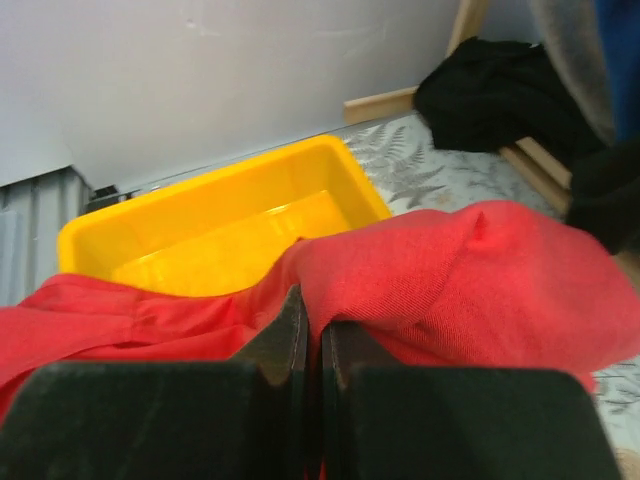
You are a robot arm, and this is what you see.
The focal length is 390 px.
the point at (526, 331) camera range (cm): 11.1
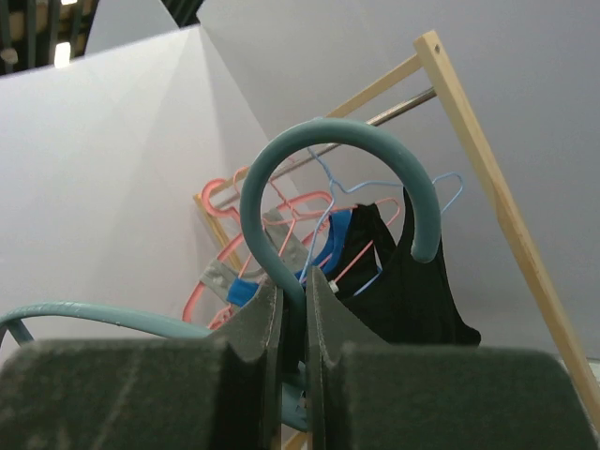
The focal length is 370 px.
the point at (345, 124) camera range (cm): 9.8
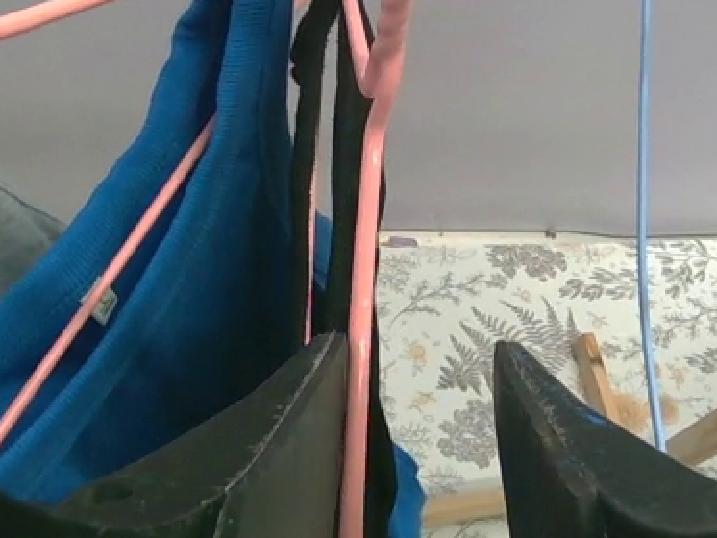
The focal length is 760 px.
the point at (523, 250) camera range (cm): 73.6
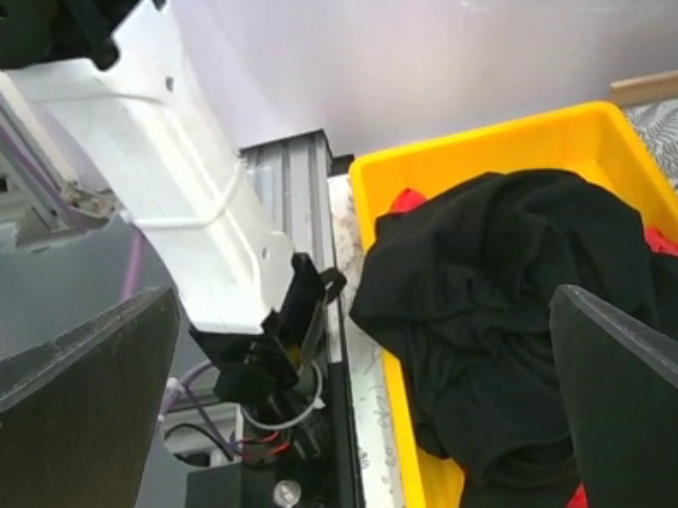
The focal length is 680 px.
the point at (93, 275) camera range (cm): 69.0
